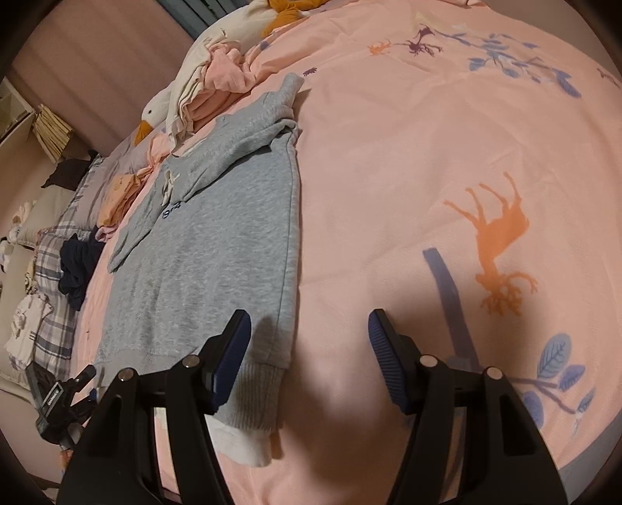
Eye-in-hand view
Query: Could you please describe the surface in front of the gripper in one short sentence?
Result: It is a pink fabric cover printed with orange animals and blue leafy branches.
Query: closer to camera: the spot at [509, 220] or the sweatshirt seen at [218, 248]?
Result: It looks like the spot at [509, 220] is nearer.
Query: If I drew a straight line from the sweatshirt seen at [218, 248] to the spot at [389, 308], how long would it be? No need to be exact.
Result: Estimated: 15 centimeters.
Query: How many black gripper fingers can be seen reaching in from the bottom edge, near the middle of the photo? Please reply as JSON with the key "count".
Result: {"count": 2}
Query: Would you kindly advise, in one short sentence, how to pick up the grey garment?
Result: Gently pinch a fold of the fabric and lift slowly so that it doesn't drag the cover beneath it.
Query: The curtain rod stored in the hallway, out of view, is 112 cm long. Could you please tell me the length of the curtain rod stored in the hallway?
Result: It is 112 cm.
